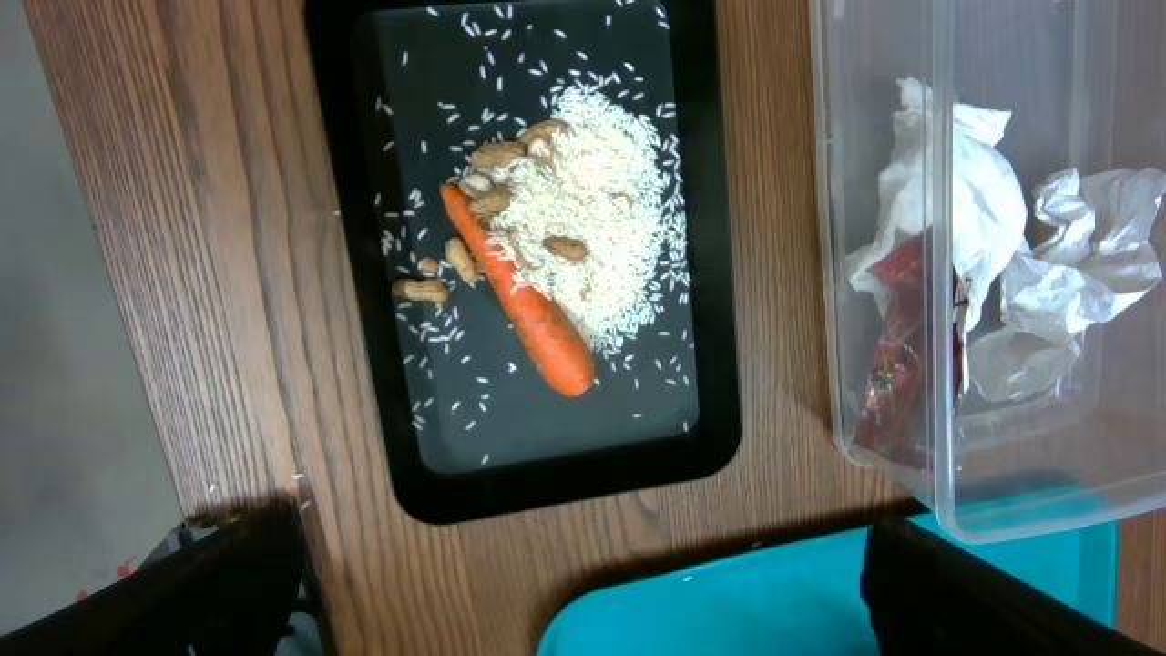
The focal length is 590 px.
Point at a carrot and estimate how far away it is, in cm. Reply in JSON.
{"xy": [556, 348], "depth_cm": 31.2}
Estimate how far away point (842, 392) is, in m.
0.363
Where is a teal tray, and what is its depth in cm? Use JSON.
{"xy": [771, 600], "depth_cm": 39.2}
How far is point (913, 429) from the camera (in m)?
0.303
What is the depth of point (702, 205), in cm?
33.3
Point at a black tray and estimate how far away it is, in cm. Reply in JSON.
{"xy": [552, 449], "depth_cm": 34.6}
